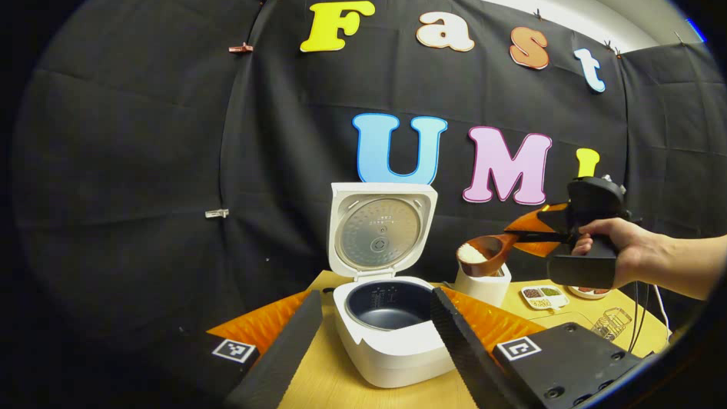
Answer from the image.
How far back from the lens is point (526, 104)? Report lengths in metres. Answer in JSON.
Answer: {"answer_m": 0.705}
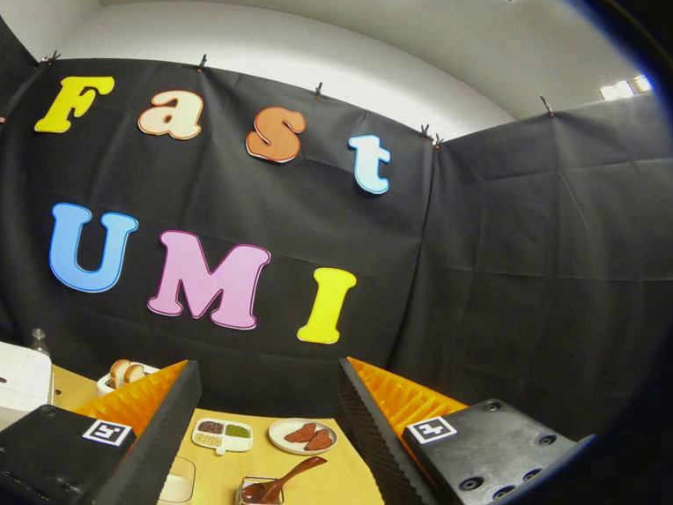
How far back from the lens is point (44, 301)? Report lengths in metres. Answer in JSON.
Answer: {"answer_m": 0.532}
